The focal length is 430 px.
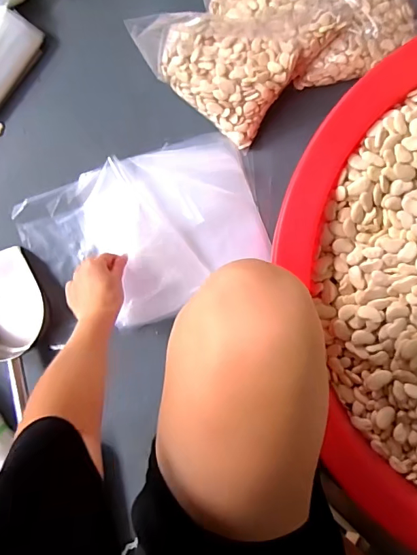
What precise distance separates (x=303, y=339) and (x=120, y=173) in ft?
1.568

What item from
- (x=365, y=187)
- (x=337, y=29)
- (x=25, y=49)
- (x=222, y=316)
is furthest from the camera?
(x=25, y=49)

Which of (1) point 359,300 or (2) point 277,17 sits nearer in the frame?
(1) point 359,300

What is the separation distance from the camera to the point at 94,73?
67.1cm

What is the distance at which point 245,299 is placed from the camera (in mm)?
263

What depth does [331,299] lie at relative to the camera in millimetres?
452

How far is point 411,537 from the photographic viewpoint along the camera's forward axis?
1.396ft

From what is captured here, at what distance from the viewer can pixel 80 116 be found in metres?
0.675

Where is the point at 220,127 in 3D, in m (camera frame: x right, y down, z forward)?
(0.019, -0.226, 0.628)

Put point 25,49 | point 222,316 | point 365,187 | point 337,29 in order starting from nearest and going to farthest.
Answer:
point 222,316
point 365,187
point 337,29
point 25,49

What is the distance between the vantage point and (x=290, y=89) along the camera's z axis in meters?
0.645

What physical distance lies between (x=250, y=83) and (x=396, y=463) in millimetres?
504

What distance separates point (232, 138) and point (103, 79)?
23.6 cm

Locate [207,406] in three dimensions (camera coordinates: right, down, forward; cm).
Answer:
(0.0, 7.6, 26.4)

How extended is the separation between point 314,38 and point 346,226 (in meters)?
0.311

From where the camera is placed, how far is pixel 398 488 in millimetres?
447

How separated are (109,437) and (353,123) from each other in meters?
0.534

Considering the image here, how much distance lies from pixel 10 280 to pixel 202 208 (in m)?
0.320

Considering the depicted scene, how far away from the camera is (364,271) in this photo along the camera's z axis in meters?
0.438

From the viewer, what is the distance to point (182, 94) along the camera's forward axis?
614mm

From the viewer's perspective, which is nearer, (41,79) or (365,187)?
(365,187)

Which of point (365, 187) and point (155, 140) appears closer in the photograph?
point (365, 187)

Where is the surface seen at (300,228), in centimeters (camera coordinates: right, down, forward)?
(9.2, -5.0, 42.4)
